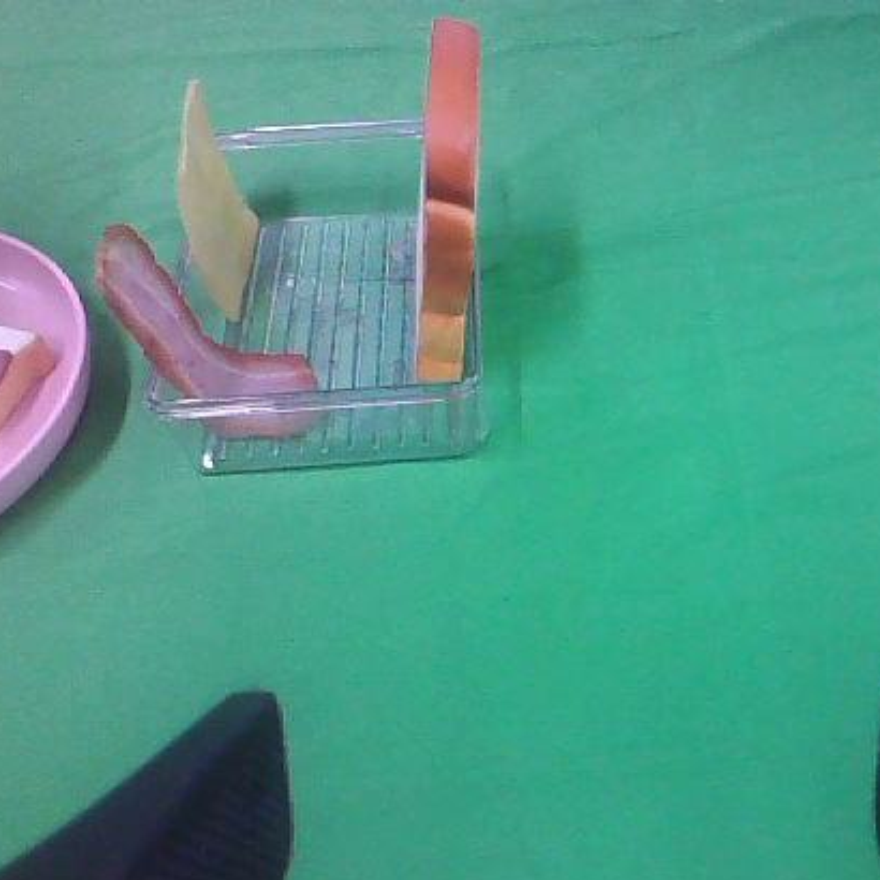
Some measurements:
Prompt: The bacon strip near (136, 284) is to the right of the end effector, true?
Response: No

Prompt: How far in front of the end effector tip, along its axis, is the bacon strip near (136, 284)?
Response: Measured along the approach axis, the fingertips are short of the bacon strip near (136, 284) by 32.2 cm.

